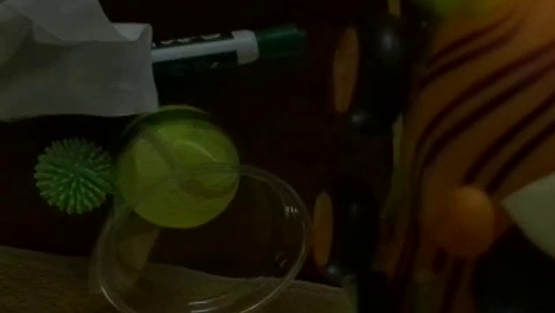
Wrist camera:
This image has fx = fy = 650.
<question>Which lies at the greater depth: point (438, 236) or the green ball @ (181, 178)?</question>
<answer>The green ball @ (181, 178).</answer>
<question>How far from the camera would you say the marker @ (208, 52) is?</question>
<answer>34.5 cm.</answer>
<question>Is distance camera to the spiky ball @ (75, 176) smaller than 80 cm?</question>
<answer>Yes.</answer>
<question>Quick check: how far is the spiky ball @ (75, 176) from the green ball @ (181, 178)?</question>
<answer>6.0 cm.</answer>
